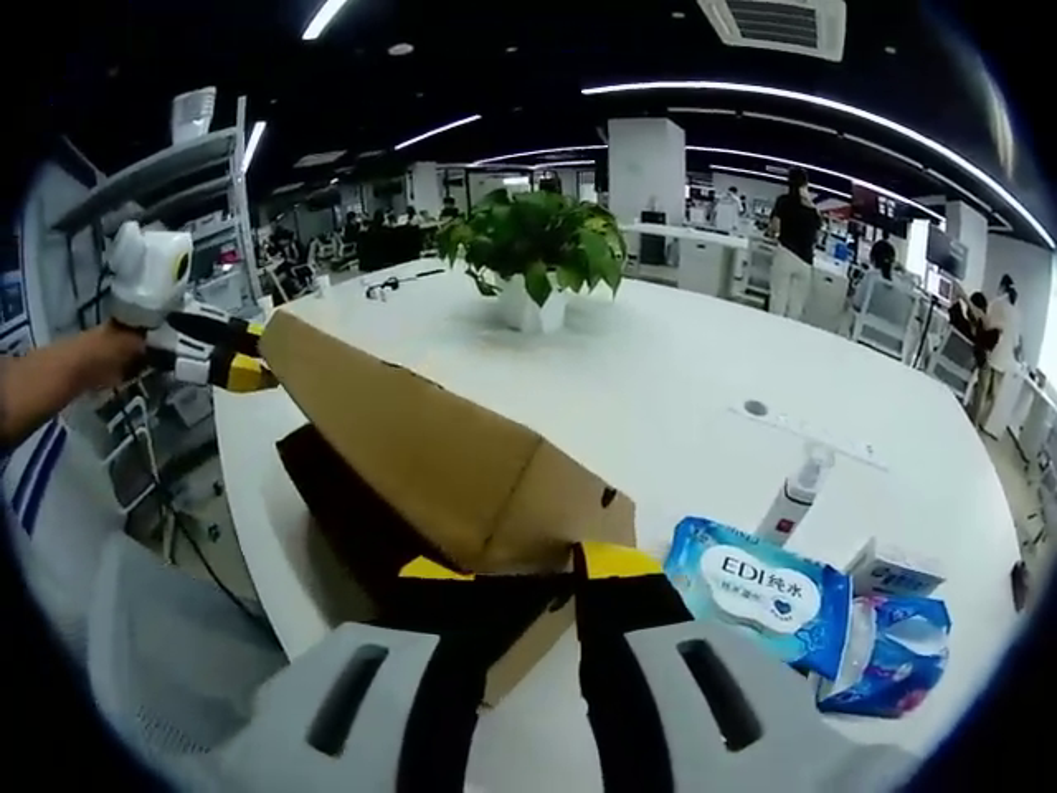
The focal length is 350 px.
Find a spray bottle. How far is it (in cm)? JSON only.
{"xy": [801, 486], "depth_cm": 19.8}
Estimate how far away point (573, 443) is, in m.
0.405
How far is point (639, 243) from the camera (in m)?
4.444
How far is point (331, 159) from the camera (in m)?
4.396
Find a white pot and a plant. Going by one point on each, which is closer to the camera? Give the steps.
White pot: pixel (519, 313), depth ≈ 68.7 cm
Plant: pixel (534, 235), depth ≈ 55.5 cm
Depths: 55.5 < 68.7
Closer: plant
